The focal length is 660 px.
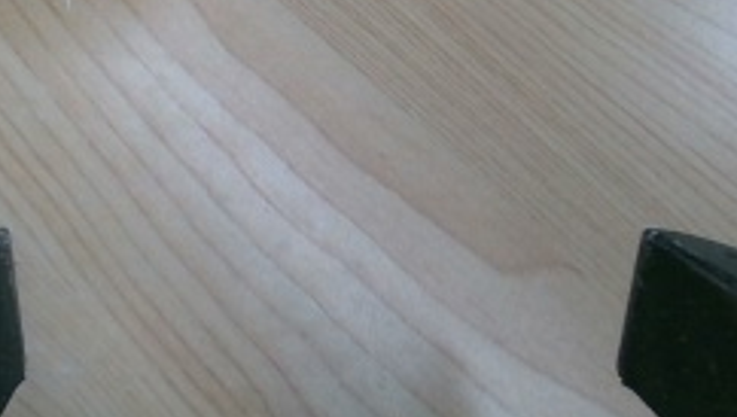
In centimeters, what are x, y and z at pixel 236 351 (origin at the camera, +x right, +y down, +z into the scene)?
(-2.9, 3.1, 14.0)

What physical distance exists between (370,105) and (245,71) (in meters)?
0.032

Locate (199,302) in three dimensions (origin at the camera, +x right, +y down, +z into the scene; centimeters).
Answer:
(-3.7, 2.1, 14.3)

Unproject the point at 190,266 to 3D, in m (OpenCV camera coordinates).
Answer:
(-0.040, 0.013, 0.145)

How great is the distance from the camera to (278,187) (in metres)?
0.154

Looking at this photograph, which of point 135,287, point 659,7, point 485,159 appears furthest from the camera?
point 659,7

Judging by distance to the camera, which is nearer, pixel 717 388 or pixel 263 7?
pixel 717 388

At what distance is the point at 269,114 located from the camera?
0.527 feet

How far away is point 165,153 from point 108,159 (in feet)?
0.045

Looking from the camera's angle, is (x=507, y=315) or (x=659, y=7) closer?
(x=507, y=315)

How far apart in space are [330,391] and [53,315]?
6.3 cm

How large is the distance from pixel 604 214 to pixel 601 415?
0.045m

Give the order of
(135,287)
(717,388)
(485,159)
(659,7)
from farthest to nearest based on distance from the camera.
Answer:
(659,7), (485,159), (135,287), (717,388)

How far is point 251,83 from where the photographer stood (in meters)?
0.163

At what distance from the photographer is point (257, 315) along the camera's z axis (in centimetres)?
14.4

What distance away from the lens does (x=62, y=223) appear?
144mm

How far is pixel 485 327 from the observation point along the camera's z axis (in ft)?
0.493

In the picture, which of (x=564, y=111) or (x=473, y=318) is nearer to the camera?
(x=473, y=318)

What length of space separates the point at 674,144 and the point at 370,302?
8.5 centimetres

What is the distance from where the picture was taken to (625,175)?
168mm

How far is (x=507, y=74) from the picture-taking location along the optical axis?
6.81 inches

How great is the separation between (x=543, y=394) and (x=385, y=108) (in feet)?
0.244

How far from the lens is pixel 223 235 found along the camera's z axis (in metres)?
0.149
